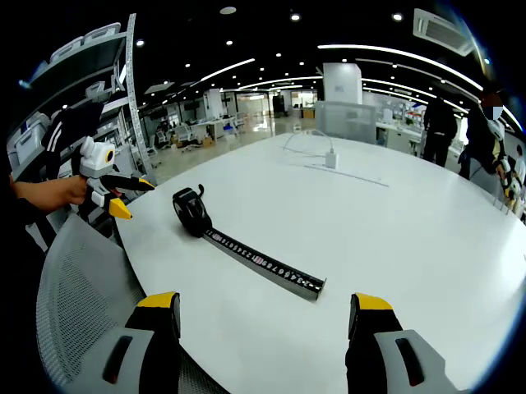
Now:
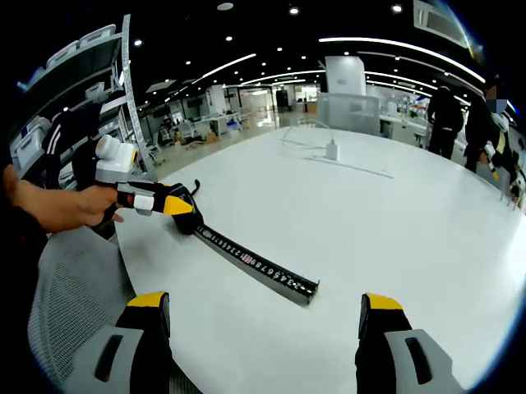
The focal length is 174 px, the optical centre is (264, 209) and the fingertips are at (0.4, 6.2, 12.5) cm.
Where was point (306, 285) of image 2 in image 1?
[314, 282]
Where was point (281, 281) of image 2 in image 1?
[291, 279]
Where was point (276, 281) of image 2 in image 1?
[287, 279]
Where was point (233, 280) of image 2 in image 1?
[242, 279]
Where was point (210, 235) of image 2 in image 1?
[220, 238]
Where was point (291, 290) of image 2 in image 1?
[301, 287]
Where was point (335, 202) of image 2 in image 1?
[336, 208]
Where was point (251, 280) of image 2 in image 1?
[262, 279]
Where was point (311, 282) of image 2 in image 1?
[319, 280]
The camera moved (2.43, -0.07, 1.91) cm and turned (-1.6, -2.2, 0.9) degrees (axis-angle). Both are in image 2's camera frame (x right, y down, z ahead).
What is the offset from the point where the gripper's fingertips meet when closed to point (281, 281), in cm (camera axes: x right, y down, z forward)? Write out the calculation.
Same point in image 1: (291, 279)
Lens distortion: small
Without the rotation = (291, 279) rotated by (1.6, 2.2, -0.9) degrees = (299, 273)
Shift in x = 299 - 281 = 18 px
Pixels from centre = 299 - 264 = 35 px
Depth = (focal length * move right - pixels from centre * move ahead) / shift = (174 * 2.43 - 35 * 1.91) / 18 = (422.82 - 66.85) / 18 = 355.97 / 18 = 19.8 cm
Right of the camera: about 2.0 cm
Down from the camera: about 8.6 cm
From the fingertips = (right, down, depth) - fingertips = (2.0, 8.6, 19.8) - (0.4, 6.2, 12.5) = (1.6, 2.4, 7.3) cm
Is that point where the fingertips would close? no
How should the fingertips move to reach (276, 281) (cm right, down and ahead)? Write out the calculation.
Same point in image 1: (287, 279)
Lens distortion: small
Without the rotation = (287, 279) rotated by (1.6, 2.2, -0.9) degrees = (295, 273)
Shift in x = 295 - 276 = 19 px
Pixels from centre = 295 - 264 = 31 px
Depth = (focal length * move right - pixels from centre * move ahead) / shift = (174 * 2.43 - 31 * 1.91) / 19 = (422.82 - 59.21) / 19 = 363.61 / 19 = 19.1 cm
Right of the camera: about 1.4 cm
Down from the camera: about 8.4 cm
From the fingertips = (right, down, depth) - fingertips = (1.4, 8.4, 19.1) - (0.4, 6.2, 12.5) = (1.0, 2.2, 6.6) cm
Is that point where the fingertips would close? no
